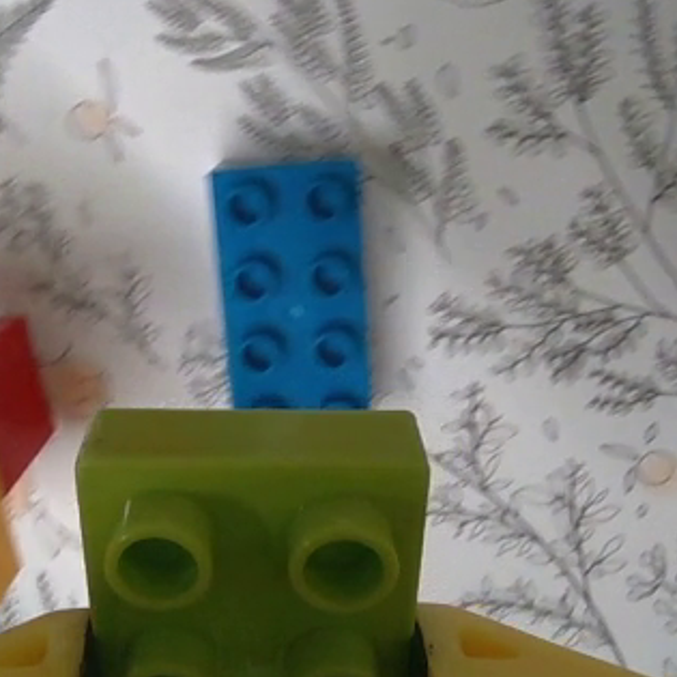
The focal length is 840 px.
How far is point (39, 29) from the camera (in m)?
0.188
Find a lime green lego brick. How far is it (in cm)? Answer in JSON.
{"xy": [250, 538], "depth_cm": 7.8}
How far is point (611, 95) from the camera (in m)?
0.183
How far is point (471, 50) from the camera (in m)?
0.182
